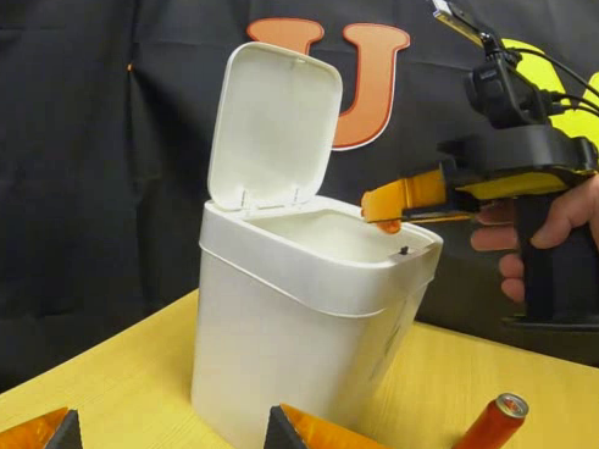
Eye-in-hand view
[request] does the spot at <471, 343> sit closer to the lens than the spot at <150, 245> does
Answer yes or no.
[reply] Yes.
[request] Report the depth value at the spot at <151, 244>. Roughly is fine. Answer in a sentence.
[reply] The range from the camera to the spot at <151, 244> is 0.88 m.
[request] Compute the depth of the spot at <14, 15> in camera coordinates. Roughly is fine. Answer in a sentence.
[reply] Along the camera's viewing axis, the spot at <14, 15> is 0.52 m out.
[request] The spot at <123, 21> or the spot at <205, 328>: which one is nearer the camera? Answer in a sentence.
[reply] Between the spot at <123, 21> and the spot at <205, 328>, the lens is nearest to the spot at <205, 328>.
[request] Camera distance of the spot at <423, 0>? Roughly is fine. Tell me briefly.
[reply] The spot at <423, 0> sits 0.63 m from the camera.
